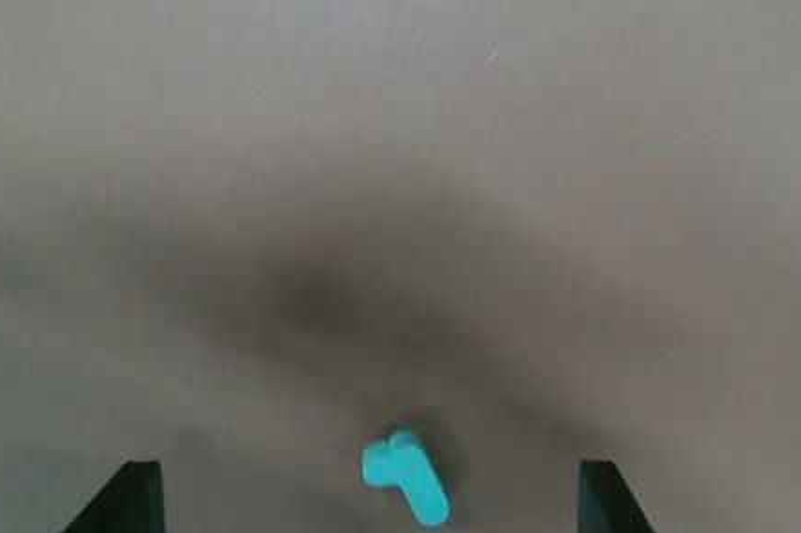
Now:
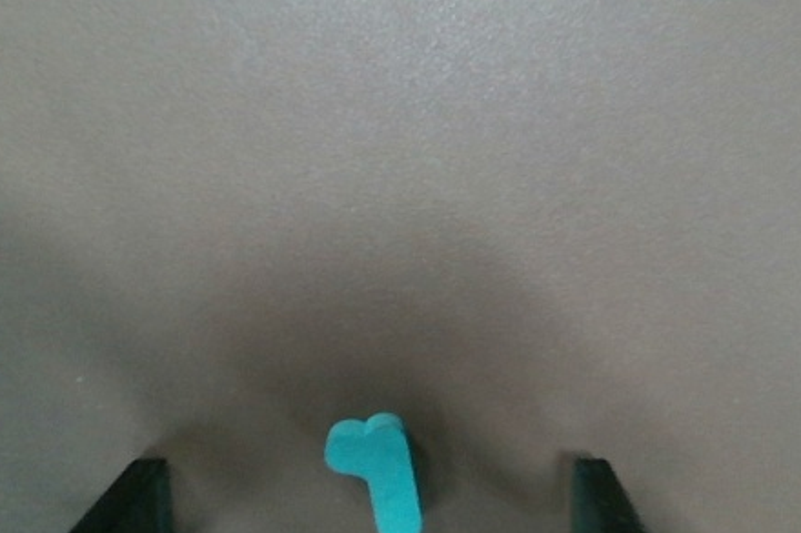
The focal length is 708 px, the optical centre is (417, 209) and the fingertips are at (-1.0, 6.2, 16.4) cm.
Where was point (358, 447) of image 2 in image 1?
[388, 465]
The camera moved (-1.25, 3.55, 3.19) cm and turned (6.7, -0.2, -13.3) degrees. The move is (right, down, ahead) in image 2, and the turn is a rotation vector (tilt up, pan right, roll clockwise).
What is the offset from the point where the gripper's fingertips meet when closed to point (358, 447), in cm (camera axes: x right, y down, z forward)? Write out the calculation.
Match in image 1: (388, 465)
Lens distortion: small
Corrected for the turn = (388, 465) rotated by (-6.7, 0.2, 13.3) degrees = (318, 548)
Shift in y = 548 - 447 = 101 px
Pixels from centre = 548 - 209 = 339 px
Depth = (focal length * move down - pixels from centre * move ahead) / shift = (708 * 3.55 - 339 * 3.19) / 101 = (2513.4 - 1081.41) / 101 = 1431.99 / 101 = 14.2 cm
Right of the camera = (x - centre x) * depth / focal length = (358 - 417) * 14.2 / 708 = -1.2 cm
Down from the camera = (y - centre y) * depth / focal length = (447 - 209) * 14.2 / 708 = 4.8 cm
Offset = (right, down, depth) - fingertips = (-1.2, 4.8, 14.2) - (-1.0, 6.2, 16.4) = (-0.2, -1.4, -2.2) cm
Between the fingers? maybe
